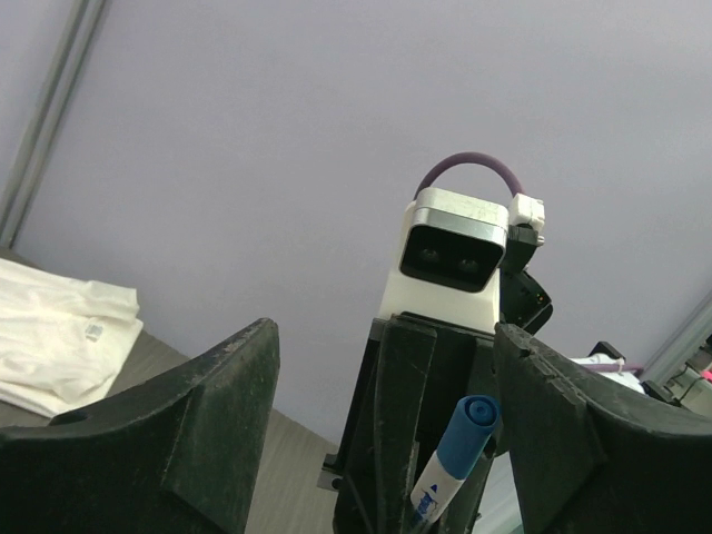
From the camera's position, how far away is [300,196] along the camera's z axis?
2.480ft

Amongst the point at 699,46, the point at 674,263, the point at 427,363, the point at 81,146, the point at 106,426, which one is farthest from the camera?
the point at 81,146

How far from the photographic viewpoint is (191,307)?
83.5 cm

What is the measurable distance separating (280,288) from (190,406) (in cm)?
72.2

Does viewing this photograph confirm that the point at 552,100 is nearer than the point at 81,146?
Yes

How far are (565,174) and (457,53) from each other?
9.18 inches

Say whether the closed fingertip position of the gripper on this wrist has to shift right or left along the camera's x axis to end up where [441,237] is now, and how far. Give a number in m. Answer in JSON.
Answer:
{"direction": "right", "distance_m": 0.027}

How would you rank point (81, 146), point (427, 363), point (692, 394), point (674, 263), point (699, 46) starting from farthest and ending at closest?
point (692, 394) → point (81, 146) → point (674, 263) → point (699, 46) → point (427, 363)

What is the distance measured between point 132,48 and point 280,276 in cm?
40.4

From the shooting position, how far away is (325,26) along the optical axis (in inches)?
27.02

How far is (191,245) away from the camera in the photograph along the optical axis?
0.807 m

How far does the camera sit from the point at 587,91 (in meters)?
0.653

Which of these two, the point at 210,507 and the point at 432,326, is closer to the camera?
the point at 210,507

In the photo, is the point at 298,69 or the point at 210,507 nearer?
the point at 210,507

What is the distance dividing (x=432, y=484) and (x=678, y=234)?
70.6 cm

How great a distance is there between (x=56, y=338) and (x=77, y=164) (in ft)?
0.962

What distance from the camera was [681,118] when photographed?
642mm

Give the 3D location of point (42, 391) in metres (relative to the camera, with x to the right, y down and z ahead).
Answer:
(-0.383, 0.153, 0.615)

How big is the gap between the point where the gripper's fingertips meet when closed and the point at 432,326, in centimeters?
7.1

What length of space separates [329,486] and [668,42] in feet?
2.348

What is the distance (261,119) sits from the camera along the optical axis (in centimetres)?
73.6

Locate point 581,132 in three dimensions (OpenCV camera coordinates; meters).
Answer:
(0.325, -0.193, 0.669)

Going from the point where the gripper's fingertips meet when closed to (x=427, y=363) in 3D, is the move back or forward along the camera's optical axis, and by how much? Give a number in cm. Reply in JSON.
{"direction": "forward", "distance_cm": 5.4}

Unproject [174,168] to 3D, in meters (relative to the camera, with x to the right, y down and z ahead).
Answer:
(-0.284, -0.155, 0.778)

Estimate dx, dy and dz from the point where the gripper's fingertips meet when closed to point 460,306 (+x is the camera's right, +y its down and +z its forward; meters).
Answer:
(0.040, 0.000, 0.076)

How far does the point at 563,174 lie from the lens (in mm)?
687

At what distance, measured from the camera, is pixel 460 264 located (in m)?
0.213
